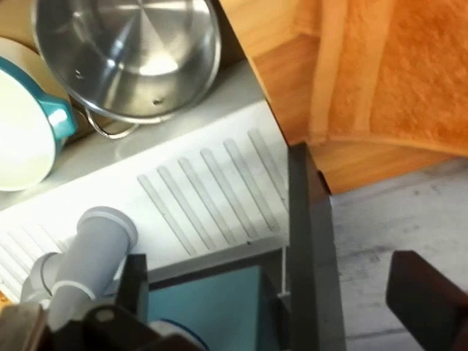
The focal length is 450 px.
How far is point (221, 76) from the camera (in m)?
0.346
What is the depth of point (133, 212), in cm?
36.0
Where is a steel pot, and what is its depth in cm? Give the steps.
Position in the image: (124, 67)
Opposite edges: (50, 69), (218, 69)
Apparent size = 218 − 50 = 168 px
Physical size ≈ 12.3 cm
Depth = focal length × physical size ÷ apparent size = 450 × 12.3 ÷ 168 = 32.9 cm
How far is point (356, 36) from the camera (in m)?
0.238
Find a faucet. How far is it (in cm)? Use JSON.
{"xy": [93, 253], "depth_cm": 33.3}
